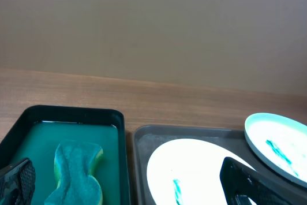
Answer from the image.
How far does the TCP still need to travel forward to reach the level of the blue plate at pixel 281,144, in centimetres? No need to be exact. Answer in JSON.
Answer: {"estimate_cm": 24}
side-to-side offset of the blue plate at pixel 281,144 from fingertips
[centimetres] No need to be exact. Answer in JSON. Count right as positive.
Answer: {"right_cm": 32}
